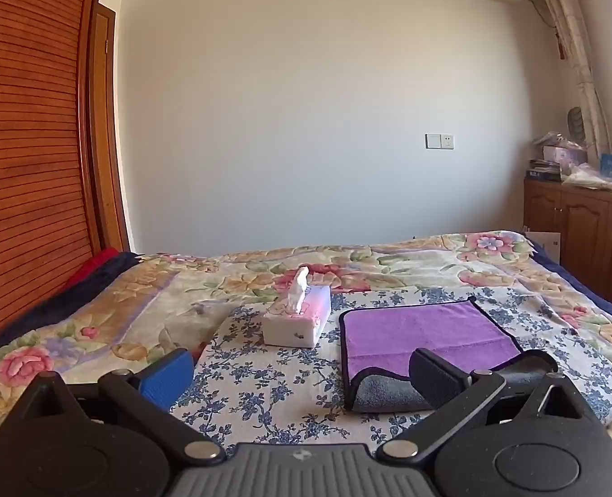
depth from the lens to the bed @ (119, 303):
26.1 in.
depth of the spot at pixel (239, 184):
67.3 in.
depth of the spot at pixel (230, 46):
60.0 in.
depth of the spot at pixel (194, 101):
63.2 in.
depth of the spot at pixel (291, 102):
62.8 in.
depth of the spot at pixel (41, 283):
24.3 in.
